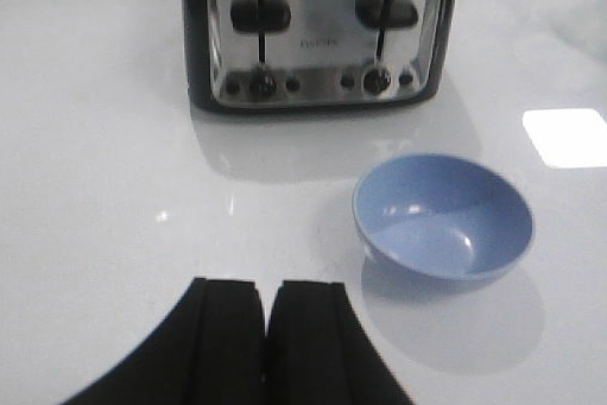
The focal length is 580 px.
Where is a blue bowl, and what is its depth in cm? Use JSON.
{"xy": [441, 216], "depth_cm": 50.0}
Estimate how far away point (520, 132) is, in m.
0.59
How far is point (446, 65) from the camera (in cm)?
68.3
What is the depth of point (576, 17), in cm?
74.4
